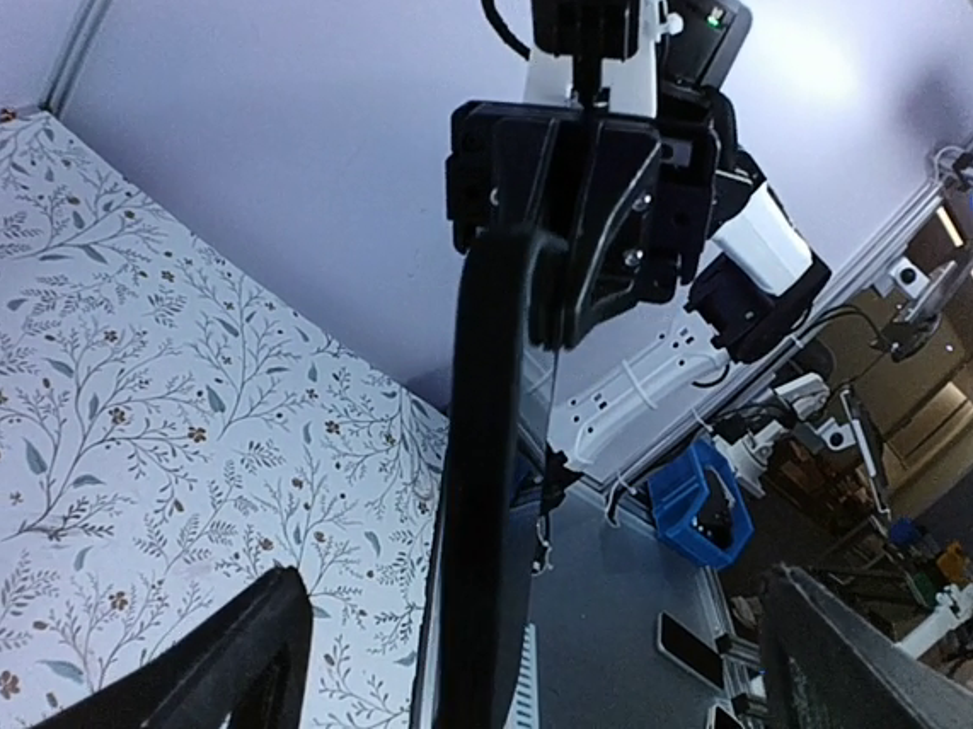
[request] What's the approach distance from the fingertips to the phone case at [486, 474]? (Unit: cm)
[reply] Around 1.1 cm to go.
